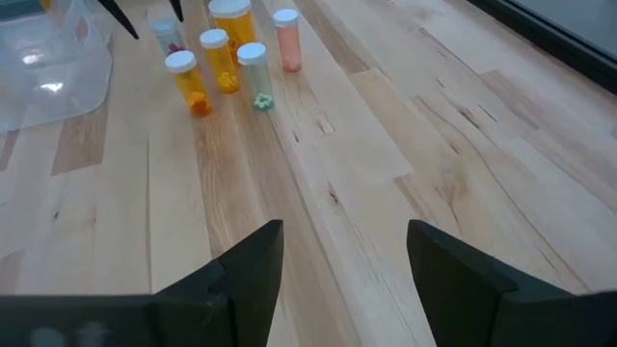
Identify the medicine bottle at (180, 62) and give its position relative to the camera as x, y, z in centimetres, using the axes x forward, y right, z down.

(28.2, -11.8, -10.4)

